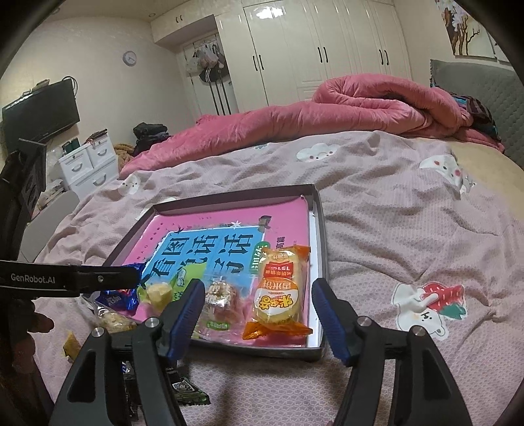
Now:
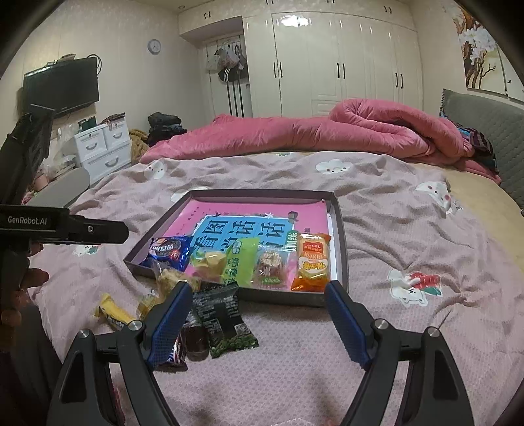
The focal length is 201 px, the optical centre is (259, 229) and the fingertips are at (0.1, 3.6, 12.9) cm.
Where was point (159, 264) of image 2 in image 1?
[100, 305]
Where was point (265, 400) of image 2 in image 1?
out of view
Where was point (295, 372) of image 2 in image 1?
out of view
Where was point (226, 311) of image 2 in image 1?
[164, 365]
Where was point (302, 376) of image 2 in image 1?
out of view
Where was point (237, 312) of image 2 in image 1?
[172, 369]
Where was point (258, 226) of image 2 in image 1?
[220, 241]
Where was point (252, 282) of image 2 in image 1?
[197, 325]
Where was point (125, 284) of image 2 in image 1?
[85, 320]
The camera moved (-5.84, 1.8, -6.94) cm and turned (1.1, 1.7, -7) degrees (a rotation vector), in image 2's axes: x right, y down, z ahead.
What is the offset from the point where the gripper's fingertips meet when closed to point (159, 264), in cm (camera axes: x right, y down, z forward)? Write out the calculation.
Match in image 1: (100, 305)
Lens distortion: too large to triangulate
Depth ~ 20.3 cm
Right of the camera ~ -11.3 cm
Down from the camera ~ 4.0 cm
Offset = (right, down, depth) - fingertips = (-11.3, 4.0, 20.3) - (0.1, 3.6, 12.9) = (-11.4, 0.4, 7.4) cm
Between the fingers? no
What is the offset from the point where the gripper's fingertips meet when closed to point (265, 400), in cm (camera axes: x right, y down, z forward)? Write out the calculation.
Match in image 1: out of view, so can't triangulate
Depth ~ 12.1 cm
Right of the camera ~ 0.5 cm
Down from the camera ~ 14.1 cm
Offset = (right, down, depth) - fingertips = (0.5, 14.1, 12.1) - (0.1, 3.6, 12.9) = (0.4, 10.5, -0.8) cm
Between the fingers? no
